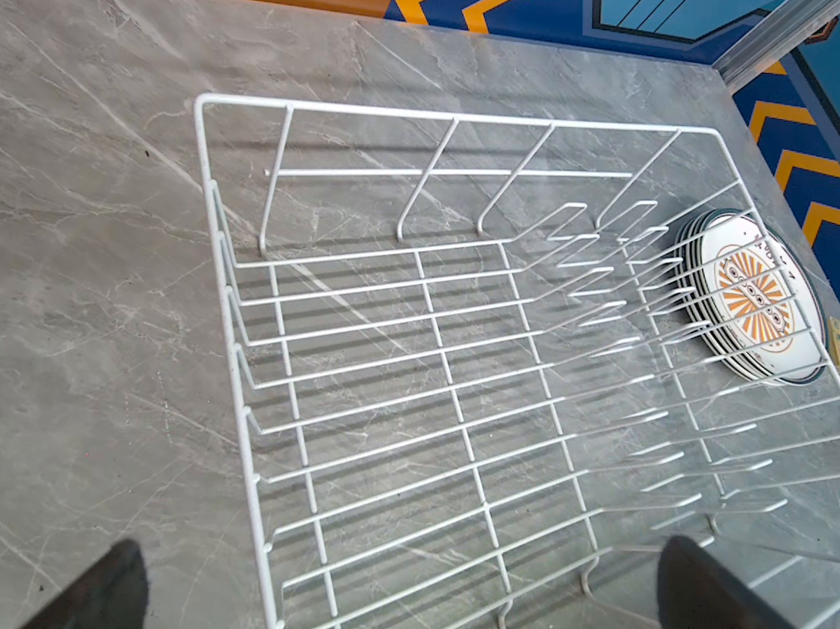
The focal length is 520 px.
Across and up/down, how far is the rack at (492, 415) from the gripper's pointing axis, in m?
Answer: right by 0.071, down by 0.178
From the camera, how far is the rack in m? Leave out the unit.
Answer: 0.393
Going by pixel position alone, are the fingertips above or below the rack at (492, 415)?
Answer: below
